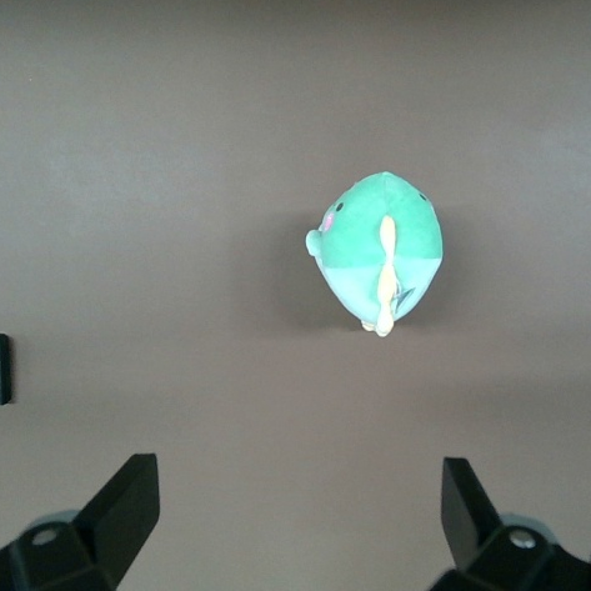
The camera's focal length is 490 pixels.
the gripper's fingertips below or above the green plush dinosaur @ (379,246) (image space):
below
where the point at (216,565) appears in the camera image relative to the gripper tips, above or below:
below
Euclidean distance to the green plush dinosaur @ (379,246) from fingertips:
23cm
